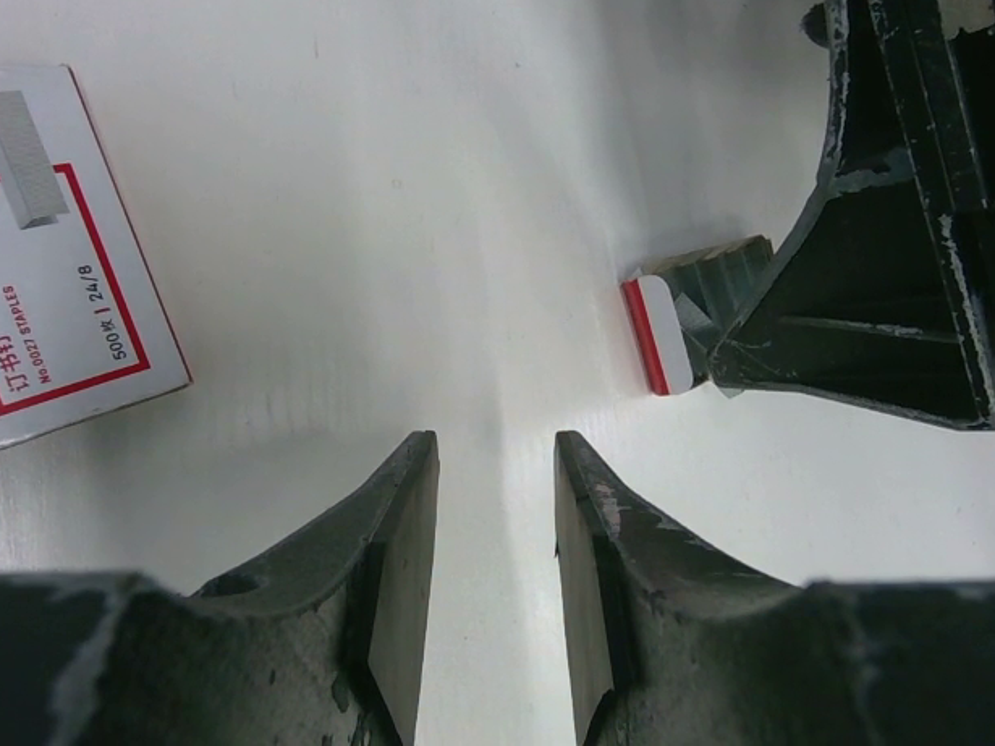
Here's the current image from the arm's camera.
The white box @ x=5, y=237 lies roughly ten centimetres from the fingertips.
